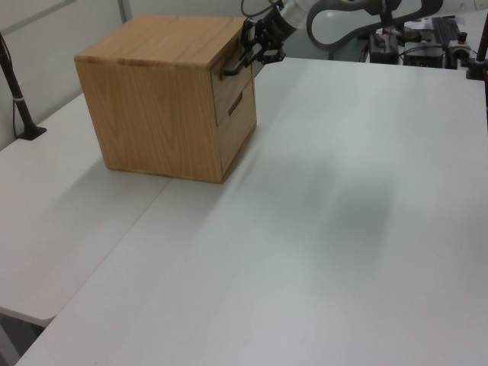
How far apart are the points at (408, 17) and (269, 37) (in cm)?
35.5
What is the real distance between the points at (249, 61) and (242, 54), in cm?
2.4
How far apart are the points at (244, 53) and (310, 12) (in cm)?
26.8
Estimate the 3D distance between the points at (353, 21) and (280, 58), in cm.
27.2
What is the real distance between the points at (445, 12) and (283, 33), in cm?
35.7
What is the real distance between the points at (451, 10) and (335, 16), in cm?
21.2
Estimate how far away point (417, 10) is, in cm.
86.3
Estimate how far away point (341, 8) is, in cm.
90.9
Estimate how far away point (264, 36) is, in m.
1.131
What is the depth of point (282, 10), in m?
1.043
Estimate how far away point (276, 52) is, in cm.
115.5
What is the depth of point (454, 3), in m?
0.860
